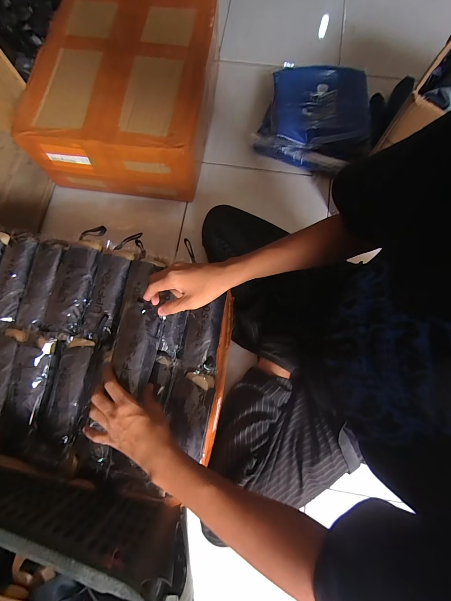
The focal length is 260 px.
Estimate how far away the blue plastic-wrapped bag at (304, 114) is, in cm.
77.0
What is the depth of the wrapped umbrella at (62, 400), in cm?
45.1
